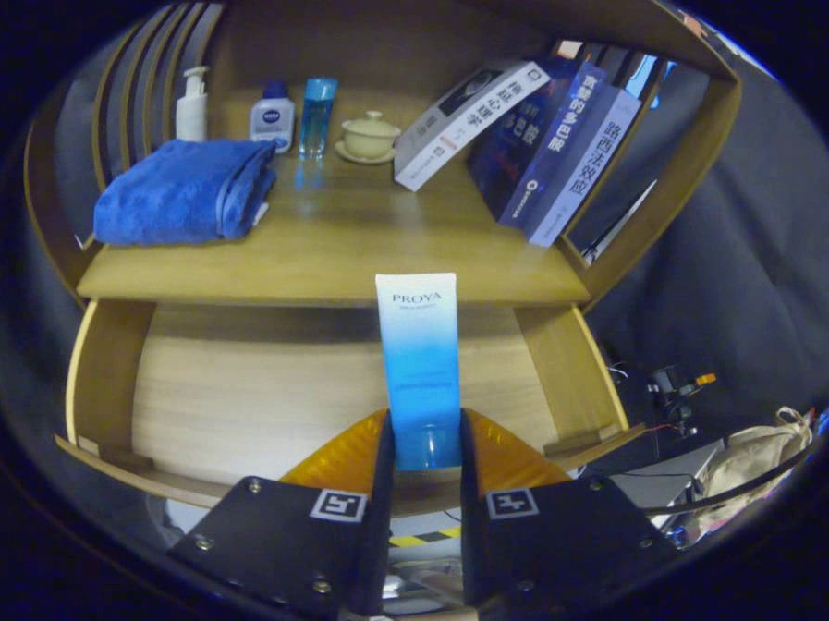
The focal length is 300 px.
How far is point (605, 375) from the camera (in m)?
0.267
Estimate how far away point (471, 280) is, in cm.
27.8
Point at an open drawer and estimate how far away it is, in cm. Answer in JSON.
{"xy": [219, 390], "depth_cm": 24.5}
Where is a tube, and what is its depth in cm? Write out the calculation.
Location: (420, 367)
Opposite edges: (384, 373), (458, 370)
Size in pixels = √((458 - 384)² + (373 - 370)²) = 74 px
Actual size ≈ 3.5 cm
Distance from the camera = focal length × actual size / size in pixels = 300 × 3.5 / 74 = 14.2 cm
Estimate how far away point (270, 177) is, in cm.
28.2
